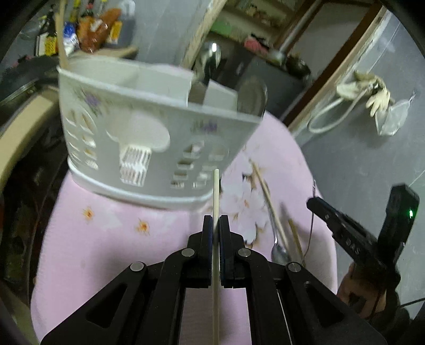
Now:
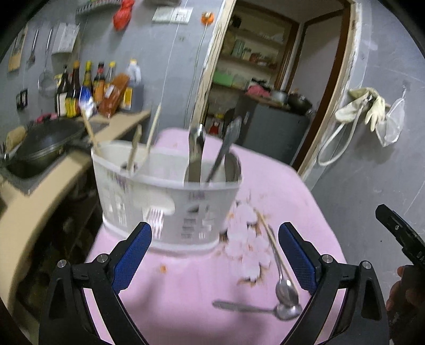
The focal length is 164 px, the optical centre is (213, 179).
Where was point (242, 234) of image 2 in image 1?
[237, 187]
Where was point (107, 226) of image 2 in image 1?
[73, 171]
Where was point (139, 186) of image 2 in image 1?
[118, 107]
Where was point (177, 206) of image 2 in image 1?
[173, 138]
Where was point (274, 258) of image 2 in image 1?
[270, 218]
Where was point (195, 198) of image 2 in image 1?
[202, 127]
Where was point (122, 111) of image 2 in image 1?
[107, 46]
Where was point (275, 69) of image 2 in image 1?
[278, 31]
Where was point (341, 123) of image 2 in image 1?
[340, 97]
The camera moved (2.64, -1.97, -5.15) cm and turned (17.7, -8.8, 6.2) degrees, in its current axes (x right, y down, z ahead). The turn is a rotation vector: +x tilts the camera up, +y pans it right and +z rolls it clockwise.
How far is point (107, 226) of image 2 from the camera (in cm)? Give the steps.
Same point in image 1: (73, 171)
Lens distortion: too large to triangulate
Depth by eye ≈ 19.9 cm
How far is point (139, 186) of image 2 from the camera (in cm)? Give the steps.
Same point in image 1: (118, 107)
Lens distortion: too large to triangulate
Depth by eye ≈ 15.1 cm
